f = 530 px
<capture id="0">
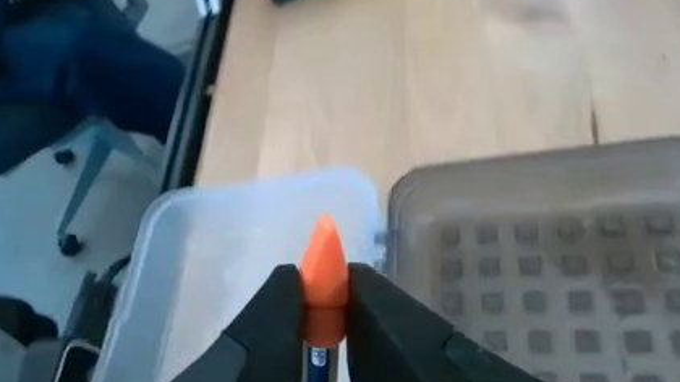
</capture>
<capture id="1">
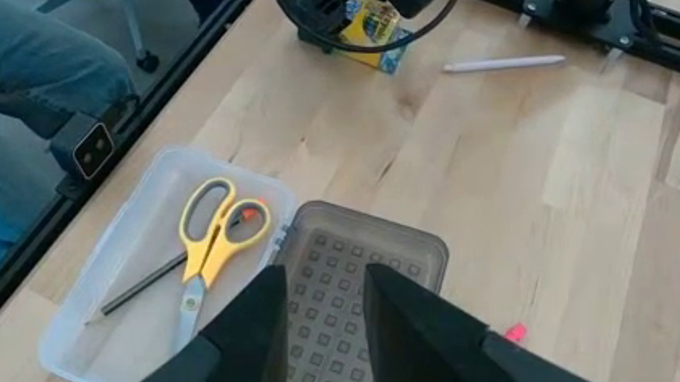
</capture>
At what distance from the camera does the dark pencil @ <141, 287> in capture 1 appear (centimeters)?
43.1 centimetres

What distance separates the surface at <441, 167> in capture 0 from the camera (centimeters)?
28.7 centimetres

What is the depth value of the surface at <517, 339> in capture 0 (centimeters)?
22.5 centimetres

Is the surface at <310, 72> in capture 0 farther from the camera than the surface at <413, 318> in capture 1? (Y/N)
Y

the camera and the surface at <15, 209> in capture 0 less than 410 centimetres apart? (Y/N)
Y

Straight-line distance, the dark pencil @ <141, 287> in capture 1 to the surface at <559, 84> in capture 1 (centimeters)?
49.7 centimetres

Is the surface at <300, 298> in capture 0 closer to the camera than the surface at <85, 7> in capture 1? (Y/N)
Y

